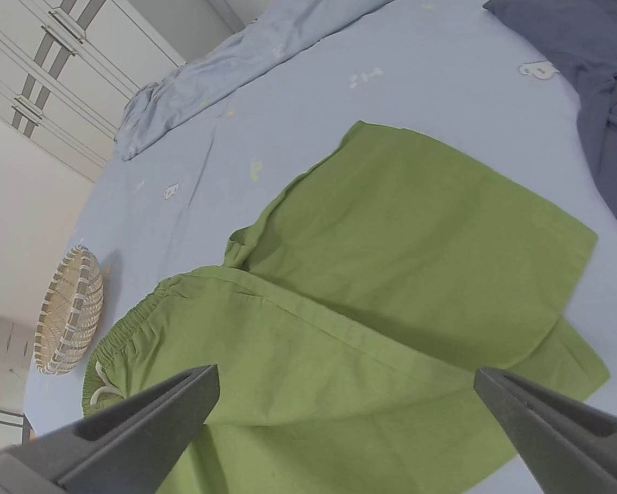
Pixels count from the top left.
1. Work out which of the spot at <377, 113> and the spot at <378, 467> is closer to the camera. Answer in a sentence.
The spot at <378, 467> is in front.
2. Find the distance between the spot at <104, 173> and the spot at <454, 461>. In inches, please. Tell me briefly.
Around 56.8 inches, point to point.
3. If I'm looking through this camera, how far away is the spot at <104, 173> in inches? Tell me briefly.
About 42.5 inches from the camera.
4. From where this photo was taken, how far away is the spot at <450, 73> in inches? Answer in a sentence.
The camera is 10.5 inches from the spot at <450, 73>.
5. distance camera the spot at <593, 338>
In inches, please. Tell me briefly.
4.5 inches from the camera.
